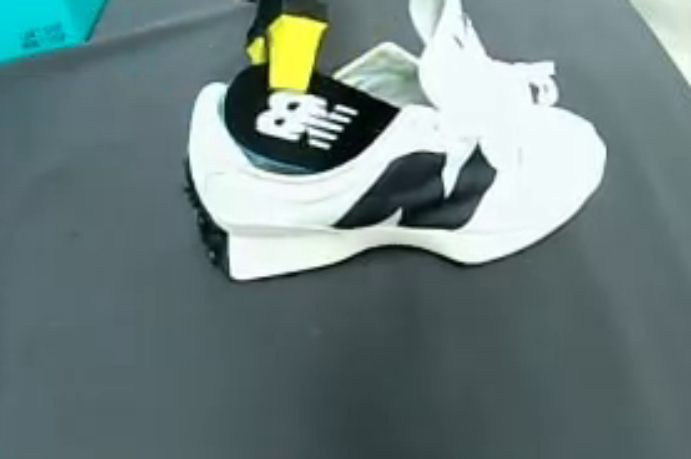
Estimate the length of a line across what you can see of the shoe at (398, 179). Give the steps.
Real span ≈ 12.7 cm
Opposite edges: (365, 55), (417, 248)
Apparent span = √((417 - 365)² + (248 - 55)²) = 200 px
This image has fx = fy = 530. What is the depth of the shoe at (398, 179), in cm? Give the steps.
Depth = focal length × real span / apparent span = 530 × 12.7 / 200 = 33.7 cm
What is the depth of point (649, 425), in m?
0.313
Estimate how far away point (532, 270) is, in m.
0.356
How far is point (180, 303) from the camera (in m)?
0.323
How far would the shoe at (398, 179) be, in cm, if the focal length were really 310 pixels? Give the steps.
Depth = focal length × real span / apparent span = 310 × 12.7 / 200 = 19.7 cm
